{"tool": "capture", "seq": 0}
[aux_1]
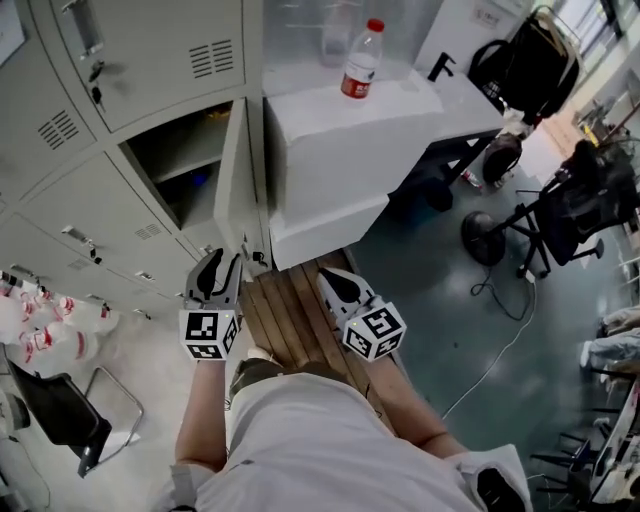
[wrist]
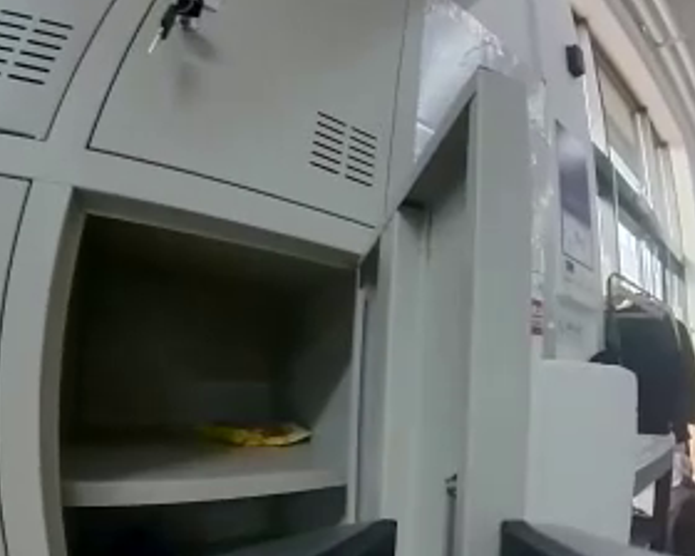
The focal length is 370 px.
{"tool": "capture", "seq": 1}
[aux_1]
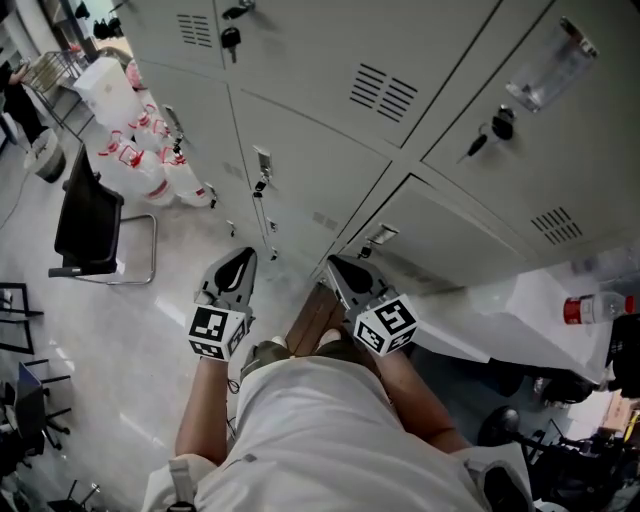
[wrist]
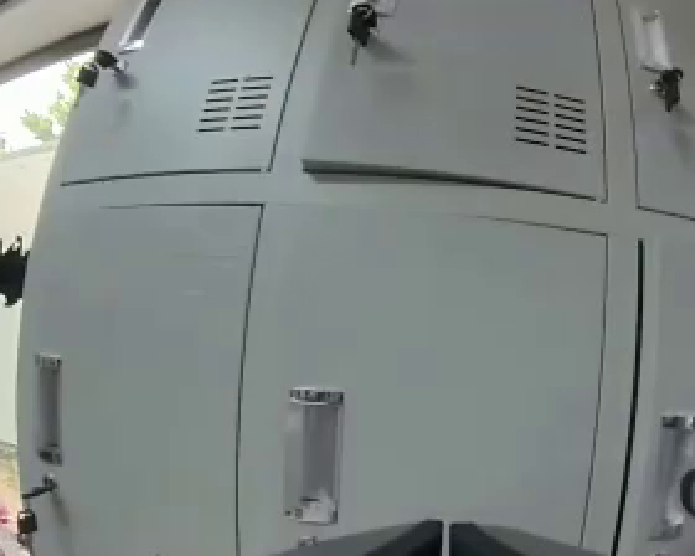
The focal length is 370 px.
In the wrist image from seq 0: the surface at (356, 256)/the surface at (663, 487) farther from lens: surface at (663, 487)
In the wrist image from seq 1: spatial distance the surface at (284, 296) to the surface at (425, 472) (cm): 17.4
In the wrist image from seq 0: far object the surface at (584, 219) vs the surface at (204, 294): surface at (584, 219)
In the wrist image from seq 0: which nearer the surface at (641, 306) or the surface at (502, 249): surface at (502, 249)
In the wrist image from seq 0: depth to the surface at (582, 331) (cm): 137.5
